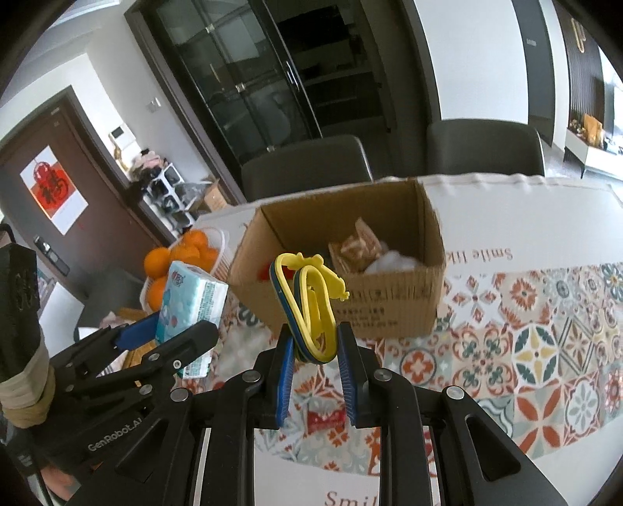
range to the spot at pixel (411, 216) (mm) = 312
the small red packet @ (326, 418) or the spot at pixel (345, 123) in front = small red packet @ (326, 418)
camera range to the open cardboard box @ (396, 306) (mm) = 233
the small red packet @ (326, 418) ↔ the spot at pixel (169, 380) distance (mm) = 217
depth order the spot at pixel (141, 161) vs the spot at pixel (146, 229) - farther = spot at pixel (146, 229)
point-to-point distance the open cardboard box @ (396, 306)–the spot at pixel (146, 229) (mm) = 2164
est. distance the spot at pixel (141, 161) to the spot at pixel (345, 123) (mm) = 2520
